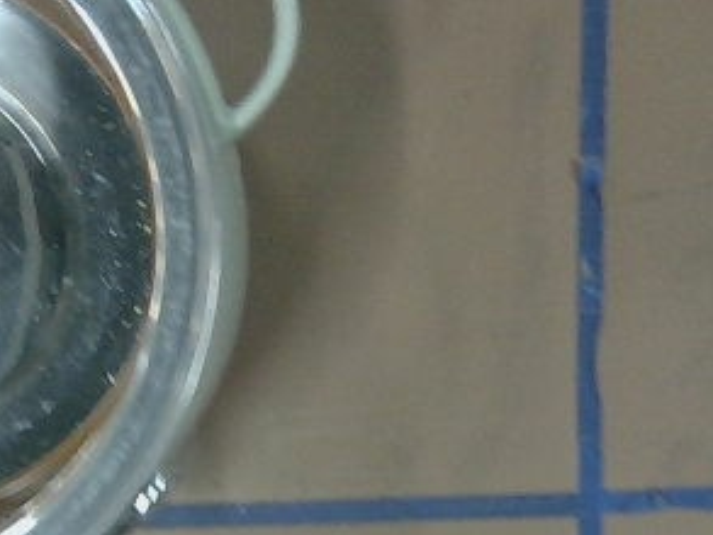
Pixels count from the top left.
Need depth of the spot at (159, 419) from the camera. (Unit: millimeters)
300
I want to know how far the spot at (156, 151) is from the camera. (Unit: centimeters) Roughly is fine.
30
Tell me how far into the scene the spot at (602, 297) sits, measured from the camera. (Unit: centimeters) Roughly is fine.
44
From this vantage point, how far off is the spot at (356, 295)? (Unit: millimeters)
437
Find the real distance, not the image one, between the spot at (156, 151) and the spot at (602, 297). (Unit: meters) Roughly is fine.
0.21
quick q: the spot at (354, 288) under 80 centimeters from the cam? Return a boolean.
true
